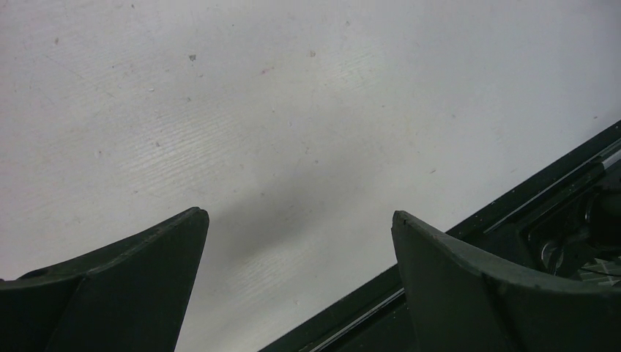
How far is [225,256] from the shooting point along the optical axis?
239 mm

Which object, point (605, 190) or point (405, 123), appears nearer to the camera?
point (405, 123)

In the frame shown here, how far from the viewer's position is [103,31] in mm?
217

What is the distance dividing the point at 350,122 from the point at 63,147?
0.688ft

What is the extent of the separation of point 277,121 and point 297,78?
0.131 feet

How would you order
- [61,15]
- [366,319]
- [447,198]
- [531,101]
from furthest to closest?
[531,101] > [447,198] > [366,319] > [61,15]

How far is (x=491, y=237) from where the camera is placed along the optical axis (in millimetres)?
312

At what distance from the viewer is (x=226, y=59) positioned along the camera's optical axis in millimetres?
241

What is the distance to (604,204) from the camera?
317 mm

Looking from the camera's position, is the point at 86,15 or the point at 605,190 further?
the point at 605,190

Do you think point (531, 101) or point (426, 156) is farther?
point (531, 101)

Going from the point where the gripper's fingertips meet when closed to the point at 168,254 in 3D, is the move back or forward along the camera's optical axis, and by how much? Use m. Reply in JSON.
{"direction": "back", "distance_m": 0.039}

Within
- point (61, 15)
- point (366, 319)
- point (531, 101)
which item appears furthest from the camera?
point (531, 101)

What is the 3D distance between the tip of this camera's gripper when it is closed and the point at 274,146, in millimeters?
112

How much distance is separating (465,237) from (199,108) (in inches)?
10.43

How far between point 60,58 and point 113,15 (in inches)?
1.82

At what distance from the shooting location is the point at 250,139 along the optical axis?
0.24 m

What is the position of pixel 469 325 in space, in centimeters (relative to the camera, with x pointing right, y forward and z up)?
(4.0, 7.8, -3.6)

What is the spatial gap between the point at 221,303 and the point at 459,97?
10.94 inches

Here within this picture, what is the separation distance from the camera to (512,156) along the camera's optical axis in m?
0.32

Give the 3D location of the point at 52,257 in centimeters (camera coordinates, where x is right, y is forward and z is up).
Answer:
(-16.9, 20.7, -5.1)

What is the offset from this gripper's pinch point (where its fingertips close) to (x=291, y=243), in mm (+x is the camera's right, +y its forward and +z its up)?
(-9, 103, -34)

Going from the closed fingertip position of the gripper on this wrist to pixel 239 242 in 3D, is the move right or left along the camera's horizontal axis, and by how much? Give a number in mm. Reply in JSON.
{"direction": "left", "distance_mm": 48}

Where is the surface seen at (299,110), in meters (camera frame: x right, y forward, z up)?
(-0.007, 0.257, 0.056)

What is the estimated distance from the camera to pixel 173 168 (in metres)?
0.23

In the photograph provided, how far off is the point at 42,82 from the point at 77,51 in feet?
0.10

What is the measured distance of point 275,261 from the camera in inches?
9.81
